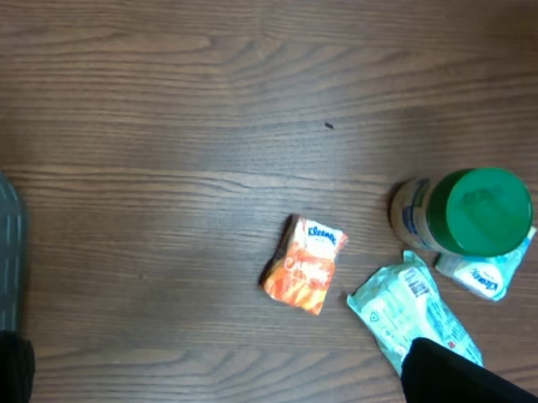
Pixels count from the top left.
Edge to edge, how wide is the orange tissue pack @ (300, 268)?
1) 5.1 cm 2) 2.6 cm
1
How far is the green-lidded jar @ (460, 214) to the orange tissue pack @ (300, 268)?
1) 27.0 cm 2) 2.6 cm 3) 5.7 cm 4) 12.4 cm
4
How wide should I open the fingers to get around the green-lidded jar @ (460, 214)?
1) 6.1 cm 2) 10.8 cm
1
Okay, and how long is the orange tissue pack @ (300, 268)?
1) 3.6 cm 2) 7.2 cm
2
Estimate depth: the green-lidded jar @ (460, 214).
1) 27.7 cm 2) 15.5 cm
1
Give the depth of the orange tissue pack @ (300, 268) relative to the camera.
1) 32.7 cm 2) 8.7 cm 3) 4.5 cm 4) 16.8 cm
1
